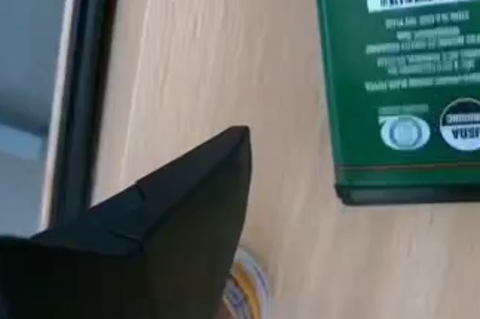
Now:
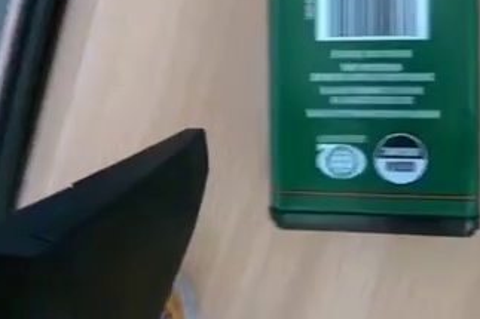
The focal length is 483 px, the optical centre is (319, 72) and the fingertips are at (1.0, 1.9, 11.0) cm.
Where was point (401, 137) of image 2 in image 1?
[465, 102]
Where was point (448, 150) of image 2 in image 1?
out of view
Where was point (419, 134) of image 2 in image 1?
out of view
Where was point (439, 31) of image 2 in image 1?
out of view
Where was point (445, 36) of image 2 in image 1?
out of view
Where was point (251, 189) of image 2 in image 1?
[315, 168]
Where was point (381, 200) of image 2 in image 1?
[448, 170]
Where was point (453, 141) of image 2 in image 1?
out of view
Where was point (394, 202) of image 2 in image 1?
[462, 171]
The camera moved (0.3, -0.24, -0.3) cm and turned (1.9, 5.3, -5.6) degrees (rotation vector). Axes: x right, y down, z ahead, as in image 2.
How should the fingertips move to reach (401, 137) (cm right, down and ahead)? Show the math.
Match in image 1: (465, 102)
Lens distortion: small
Without the rotation = (465, 102) rotated by (-1.9, -5.3, 5.6) degrees = (414, 129)
Parallax in x = 414 - 401 = 13 px
Pixels from centre = 414 - 319 = 95 px
Depth = (focal length * move right - pixels from centre * move ahead) / parallax = (483 * 0.3 - 95 * (-0.3)) / 13 = (144.9 - (-28.5)) / 13 = 173.4 / 13 = 13.3 cm
Right of the camera = (x - centre x) * depth / focal length = (401 - 319) * 13.3 / 483 = 2.3 cm
Down from the camera = (y - centre y) * depth / focal length = (137 - 72) * 13.3 / 483 = 1.8 cm
From the fingertips = (right, down, depth) - fingertips = (2.3, 1.8, 13.3) - (1.0, 1.9, 11.0) = (1.3, -0.1, 2.3) cm
Between the fingers? no
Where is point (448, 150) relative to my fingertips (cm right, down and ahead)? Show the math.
Match in image 1: out of view, so can't triangulate
Depth by eye ~ 12.2 cm
Right of the camera = (x - centre x) * depth / focal length = (448 - 319) * 12.2 / 483 = 3.3 cm
Down from the camera = (y - centre y) * depth / focal length = (150 - 72) * 12.2 / 483 = 2.0 cm
From the fingertips = (right, down, depth) - fingertips = (3.3, 2.0, 12.2) - (1.0, 1.9, 11.0) = (2.3, 0.1, 1.2) cm
Between the fingers? maybe
